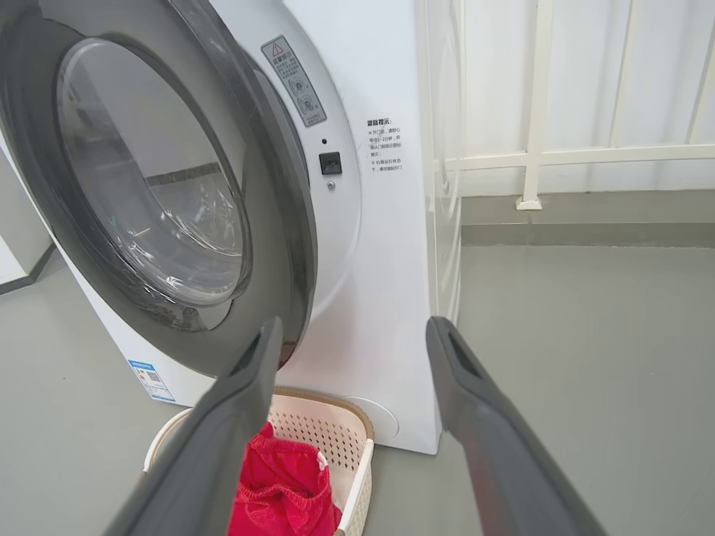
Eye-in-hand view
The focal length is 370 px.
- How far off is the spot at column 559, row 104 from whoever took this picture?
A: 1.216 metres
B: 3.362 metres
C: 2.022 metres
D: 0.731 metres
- A
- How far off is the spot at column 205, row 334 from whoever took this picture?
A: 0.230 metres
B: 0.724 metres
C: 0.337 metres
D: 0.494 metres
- D
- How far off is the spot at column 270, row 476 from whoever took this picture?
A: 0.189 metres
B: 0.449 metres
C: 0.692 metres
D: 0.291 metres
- B
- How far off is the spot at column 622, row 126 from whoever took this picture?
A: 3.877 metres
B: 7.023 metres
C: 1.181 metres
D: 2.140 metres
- C
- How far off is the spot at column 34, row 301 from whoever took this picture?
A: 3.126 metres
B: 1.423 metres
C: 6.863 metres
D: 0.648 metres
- B
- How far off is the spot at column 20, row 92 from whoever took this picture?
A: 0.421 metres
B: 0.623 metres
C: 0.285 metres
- A
